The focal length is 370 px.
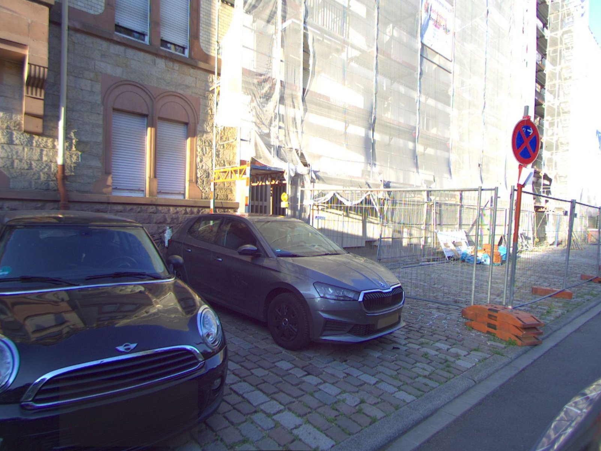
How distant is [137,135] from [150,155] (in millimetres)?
516

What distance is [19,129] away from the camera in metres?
6.59

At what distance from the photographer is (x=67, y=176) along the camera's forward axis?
7143 millimetres

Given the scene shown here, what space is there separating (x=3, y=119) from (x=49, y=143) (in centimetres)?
80

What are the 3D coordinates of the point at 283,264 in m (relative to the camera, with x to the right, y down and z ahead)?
(-0.20, 0.44, 4.35)

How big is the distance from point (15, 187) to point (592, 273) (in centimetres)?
1402

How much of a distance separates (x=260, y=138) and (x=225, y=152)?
1.68 metres

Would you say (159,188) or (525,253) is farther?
(525,253)

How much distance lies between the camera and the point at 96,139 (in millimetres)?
7498

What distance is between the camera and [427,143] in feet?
51.7

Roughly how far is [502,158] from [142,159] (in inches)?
665

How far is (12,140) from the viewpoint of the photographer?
6519 millimetres

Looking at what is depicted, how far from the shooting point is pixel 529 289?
849 cm

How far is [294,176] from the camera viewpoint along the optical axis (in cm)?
910

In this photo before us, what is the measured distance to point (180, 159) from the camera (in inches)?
355

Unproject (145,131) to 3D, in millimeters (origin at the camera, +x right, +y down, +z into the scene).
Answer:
(-3587, -2086, 8382)

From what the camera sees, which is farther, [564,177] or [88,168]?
[564,177]

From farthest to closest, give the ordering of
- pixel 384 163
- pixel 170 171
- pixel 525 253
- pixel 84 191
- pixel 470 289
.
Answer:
pixel 525 253 → pixel 384 163 → pixel 170 171 → pixel 470 289 → pixel 84 191

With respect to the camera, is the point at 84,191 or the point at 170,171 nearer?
the point at 84,191

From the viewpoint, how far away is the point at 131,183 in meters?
8.26

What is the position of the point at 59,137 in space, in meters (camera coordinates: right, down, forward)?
(-4.68, -1.65, 6.95)

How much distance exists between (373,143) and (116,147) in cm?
721

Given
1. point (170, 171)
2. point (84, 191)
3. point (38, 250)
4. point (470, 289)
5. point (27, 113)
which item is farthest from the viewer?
point (170, 171)
